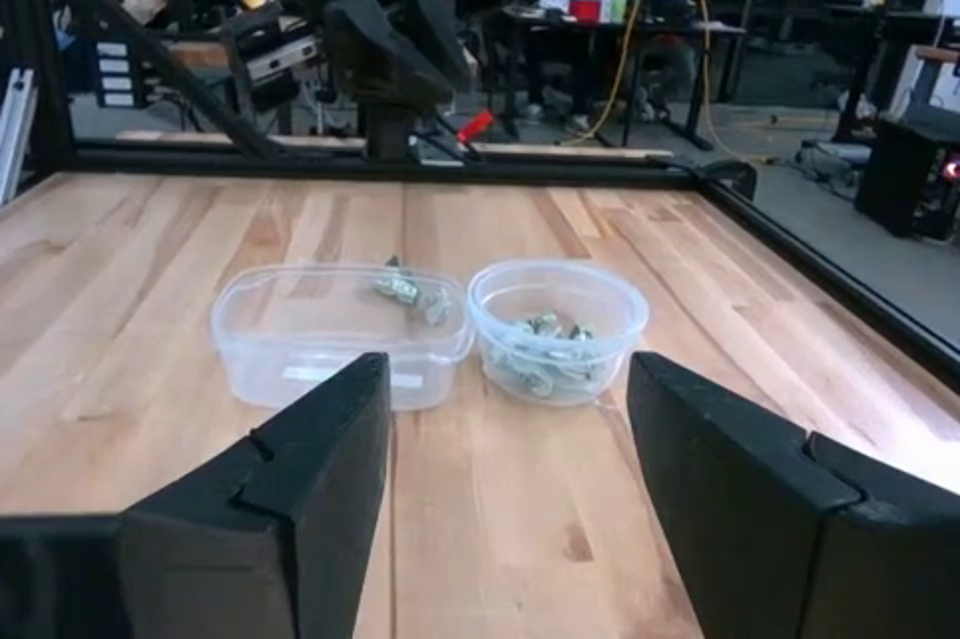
Query: Along the gripper's pointing direction, how far is the fingertip plane from the rectangular container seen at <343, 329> (m)? No need to be exact.
Result: 0.30
Query: Is the rectangular container left or right of the gripper, and by how much (m)? No need to be exact.
Result: left by 0.09
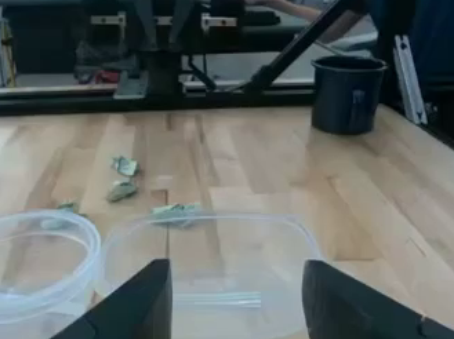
Query: Along the gripper's pointing direction, how far is the fingertip plane from the containers seen at <229, 319> (m)? No need to be exact.
Result: 0.20
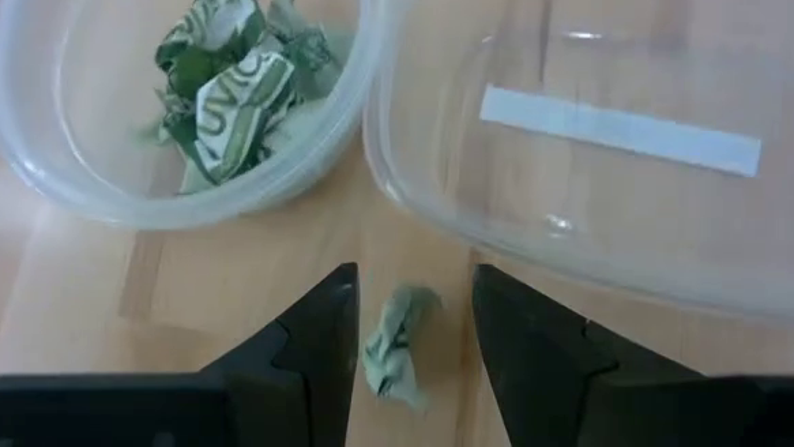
Query: Along the gripper's pointing direction, how far is the fingertip plane from the white strip (m)? No need to be exact.
Result: 0.08
